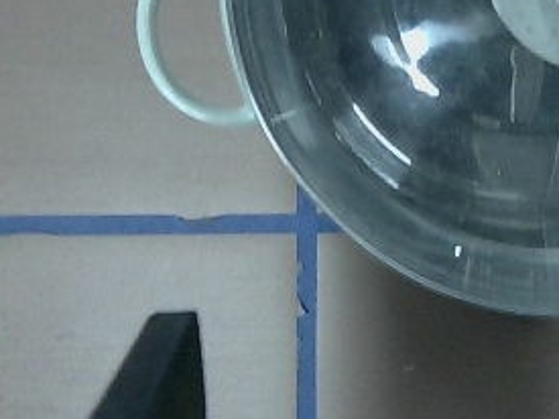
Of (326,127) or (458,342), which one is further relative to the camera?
(458,342)

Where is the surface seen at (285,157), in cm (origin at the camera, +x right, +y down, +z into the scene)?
(0.2, -1.9, 34.4)

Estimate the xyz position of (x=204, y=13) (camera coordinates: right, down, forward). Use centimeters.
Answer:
(-3.7, -9.7, 47.3)

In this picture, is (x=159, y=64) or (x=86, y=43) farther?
(x=86, y=43)

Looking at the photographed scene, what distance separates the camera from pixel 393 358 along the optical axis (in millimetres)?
494

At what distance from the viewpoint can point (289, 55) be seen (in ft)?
1.136

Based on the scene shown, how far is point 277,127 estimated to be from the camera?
0.345 m

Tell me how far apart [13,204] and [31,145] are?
0.101 feet

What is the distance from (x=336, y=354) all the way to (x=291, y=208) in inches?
3.09

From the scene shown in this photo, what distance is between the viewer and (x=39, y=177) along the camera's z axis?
19.46 inches

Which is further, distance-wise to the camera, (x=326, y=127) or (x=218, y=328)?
(x=218, y=328)

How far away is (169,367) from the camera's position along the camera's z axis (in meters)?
0.132

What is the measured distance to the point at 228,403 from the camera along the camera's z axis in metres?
0.506

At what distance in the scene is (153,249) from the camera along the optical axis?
0.496m

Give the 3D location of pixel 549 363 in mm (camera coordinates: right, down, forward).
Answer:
(139, 79, 486)

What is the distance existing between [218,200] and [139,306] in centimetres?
6.7

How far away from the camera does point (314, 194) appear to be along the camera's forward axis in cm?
34.9

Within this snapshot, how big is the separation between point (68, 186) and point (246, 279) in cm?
10.0

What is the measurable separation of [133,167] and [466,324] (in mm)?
186

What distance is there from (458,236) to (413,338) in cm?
14.0

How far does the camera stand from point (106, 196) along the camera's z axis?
493 mm
